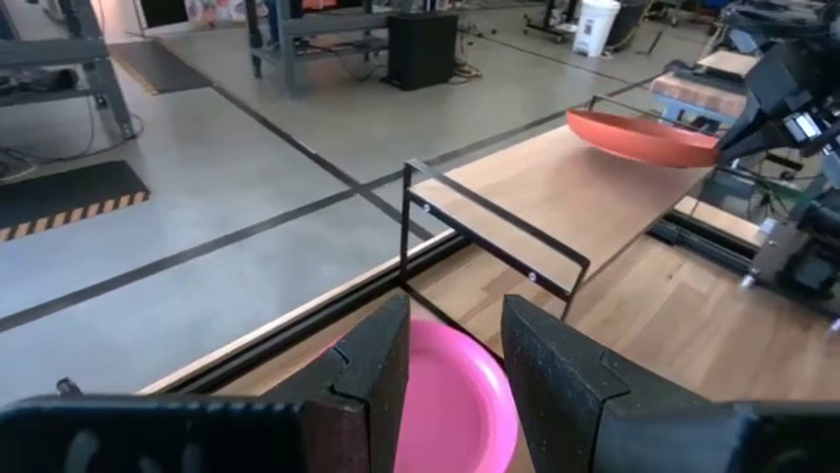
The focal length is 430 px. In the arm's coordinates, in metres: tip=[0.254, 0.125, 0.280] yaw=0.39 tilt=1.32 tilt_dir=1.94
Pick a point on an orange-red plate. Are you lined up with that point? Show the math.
Orange-red plate: pixel (643, 139)
Where the gripper would land if it went straight down: below the picture
Offset right in the picture ≈ 0.239 m
Offset up in the picture ≈ 0.368 m
Picture right, in the arm's axes = (cos(yaw), sin(yaw)) = (cos(0.39), sin(0.39)) = (0.925, 0.380)
Picture up, in the arm's axes = (-sin(yaw), cos(yaw)) = (-0.380, 0.925)
Move = offset right × picture right + offset up × picture up = 0.239 × (0.925, 0.380) + 0.368 × (-0.380, 0.925) = (0.081, 0.431) m
Goal = tip + move = (0.254, 0.125) + (0.081, 0.431) = (0.335, 0.556) m
Distance to move = √(0.081² + 0.431²) = 0.439 m
Lined up (within 0.02 m)? 0.439 ≥ 0.02, so no
